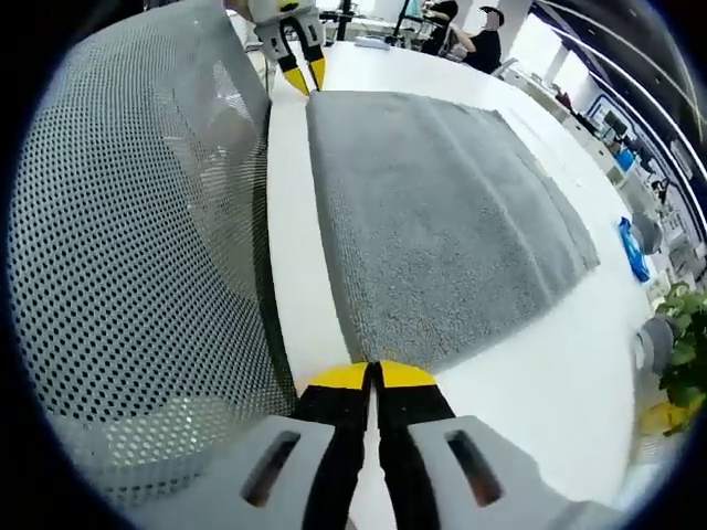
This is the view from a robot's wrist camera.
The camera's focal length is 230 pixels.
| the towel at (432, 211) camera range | 18.7cm. |
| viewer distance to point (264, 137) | 21.7cm. |
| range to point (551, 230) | 21.7cm. |
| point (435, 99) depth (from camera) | 32.9cm. |
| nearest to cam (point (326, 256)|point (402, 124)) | Point (326, 256). |
